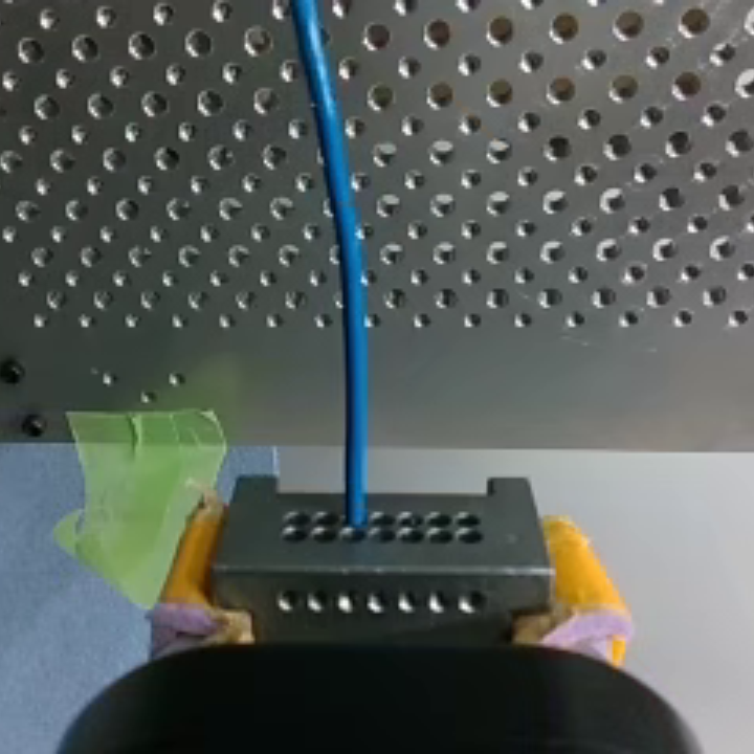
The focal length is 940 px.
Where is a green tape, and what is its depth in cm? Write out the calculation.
Pixel: (152, 453)
Edges: (125, 593), (150, 415)
Size in pixels = sqrt((150 - 125)^2 + (593 - 415)^2) = 180 px
Actual size ≈ 8.2 cm
Depth = focal length * actual size / size in pixels = 940 * 8.2 / 180 = 42.8 cm
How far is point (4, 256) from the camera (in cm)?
38.2
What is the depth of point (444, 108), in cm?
32.4
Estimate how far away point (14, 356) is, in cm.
41.4
